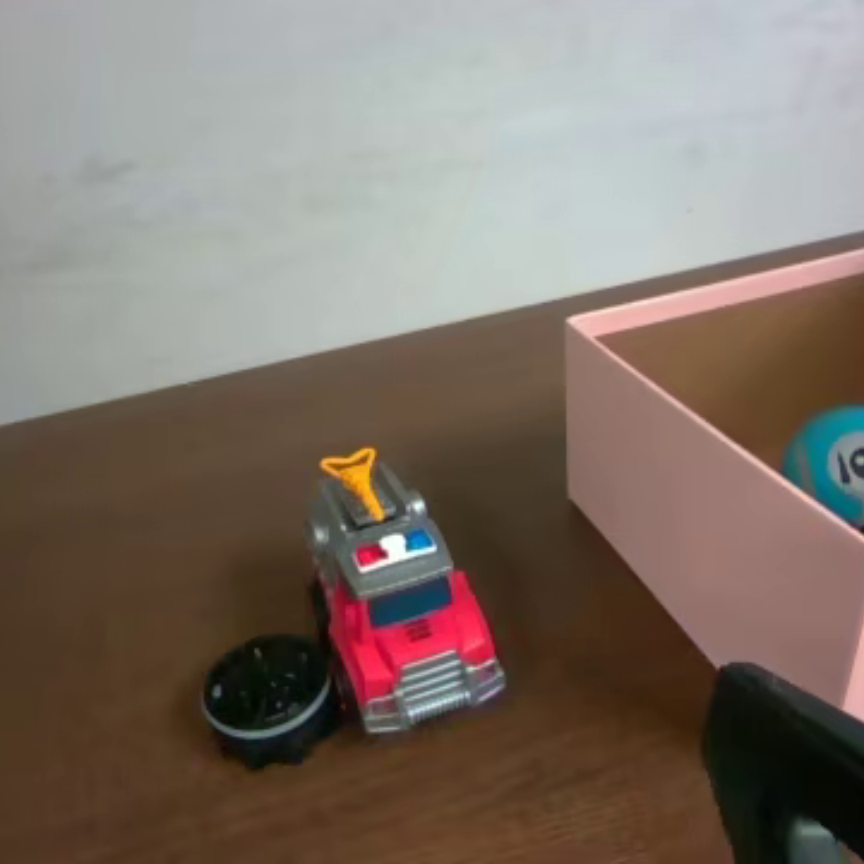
I want to know how far the black wheel at x=270, y=692 is from the camera. Measure in centimetres.
Answer: ~30.5 centimetres
The black wheel at x=270, y=692: how wide? Measure in centimetres.
Answer: ~5.3 centimetres
What is the depth value of the blue ball? Measure in centimetres.
Answer: ~30.7 centimetres
